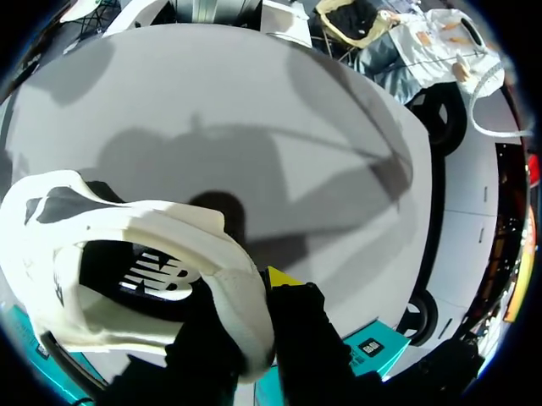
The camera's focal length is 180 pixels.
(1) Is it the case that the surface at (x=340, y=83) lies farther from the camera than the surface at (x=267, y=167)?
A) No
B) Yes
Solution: B)
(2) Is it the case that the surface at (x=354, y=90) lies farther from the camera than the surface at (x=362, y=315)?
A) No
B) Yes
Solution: A)
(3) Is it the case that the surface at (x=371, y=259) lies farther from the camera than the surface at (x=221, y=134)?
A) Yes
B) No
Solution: A)
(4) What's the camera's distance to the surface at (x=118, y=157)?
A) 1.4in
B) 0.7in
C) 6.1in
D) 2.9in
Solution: C)
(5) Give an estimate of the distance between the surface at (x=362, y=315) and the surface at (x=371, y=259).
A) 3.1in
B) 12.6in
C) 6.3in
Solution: C)
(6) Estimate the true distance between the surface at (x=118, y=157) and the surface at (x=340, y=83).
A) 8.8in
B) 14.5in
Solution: B)
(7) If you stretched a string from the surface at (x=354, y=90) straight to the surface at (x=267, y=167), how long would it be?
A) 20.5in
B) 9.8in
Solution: B)
